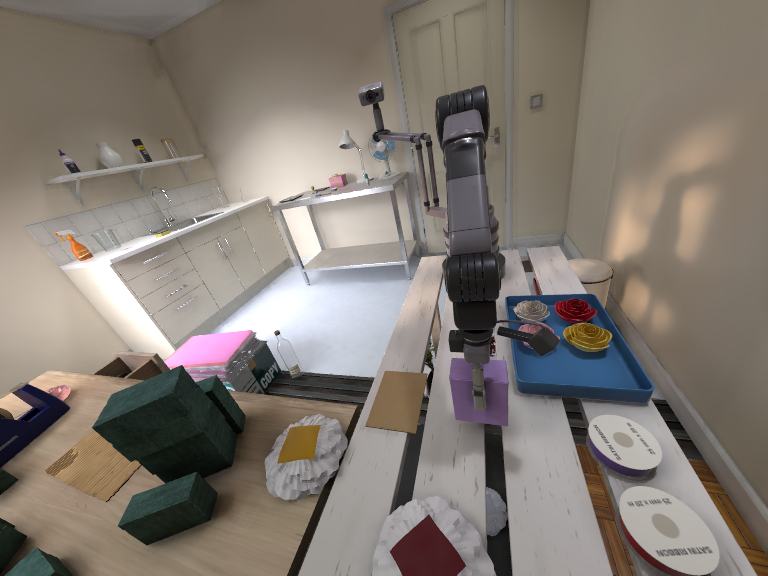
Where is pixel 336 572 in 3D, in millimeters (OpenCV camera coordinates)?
(-62, 369, 357)

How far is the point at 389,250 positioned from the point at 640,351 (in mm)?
2028

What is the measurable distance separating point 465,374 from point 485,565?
216mm

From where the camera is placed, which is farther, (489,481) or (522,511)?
(489,481)

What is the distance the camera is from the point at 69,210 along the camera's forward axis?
6.859ft

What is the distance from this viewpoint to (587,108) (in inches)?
75.17

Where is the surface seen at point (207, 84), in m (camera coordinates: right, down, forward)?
(-1.757, -2.026, 2.740)

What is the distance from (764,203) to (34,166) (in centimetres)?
373.4

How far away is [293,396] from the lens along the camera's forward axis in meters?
1.668

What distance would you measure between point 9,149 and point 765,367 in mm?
3881

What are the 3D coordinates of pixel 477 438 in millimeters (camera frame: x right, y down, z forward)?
(158, 254, 465)

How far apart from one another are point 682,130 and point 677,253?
0.457 meters

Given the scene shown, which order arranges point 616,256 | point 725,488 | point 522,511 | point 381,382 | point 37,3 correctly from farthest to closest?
point 37,3 → point 616,256 → point 725,488 → point 381,382 → point 522,511

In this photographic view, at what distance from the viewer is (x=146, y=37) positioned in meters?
2.614

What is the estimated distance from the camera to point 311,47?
2.339 metres

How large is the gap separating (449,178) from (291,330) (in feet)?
7.104

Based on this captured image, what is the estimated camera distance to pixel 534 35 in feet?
6.354

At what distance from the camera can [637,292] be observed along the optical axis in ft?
4.537

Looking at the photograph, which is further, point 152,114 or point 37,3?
point 152,114

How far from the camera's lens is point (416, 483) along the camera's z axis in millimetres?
427

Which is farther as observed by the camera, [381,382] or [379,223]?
[379,223]

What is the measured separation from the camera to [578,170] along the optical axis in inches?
84.27

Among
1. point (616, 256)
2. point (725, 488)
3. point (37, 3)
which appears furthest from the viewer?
point (37, 3)
